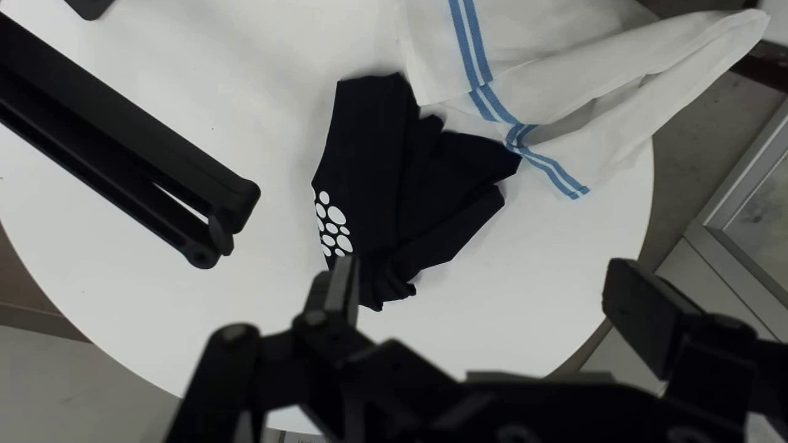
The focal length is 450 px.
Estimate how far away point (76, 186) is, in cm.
63.2
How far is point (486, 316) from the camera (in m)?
0.702
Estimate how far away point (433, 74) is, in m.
0.502
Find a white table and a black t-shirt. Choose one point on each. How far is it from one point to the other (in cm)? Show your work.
White table: at (271, 92), depth ≈ 54.6 cm
Black t-shirt: at (369, 166), depth ≈ 55.1 cm
Offset in the image plane ≈ 14.8 cm
Depth offset = 55.1 - 54.6 = 0.5 cm
Total distance = sqrt(offset in the image plane^2 + depth offset^2) = sqrt(14.8^2 + 0.5^2) = 14.8 cm
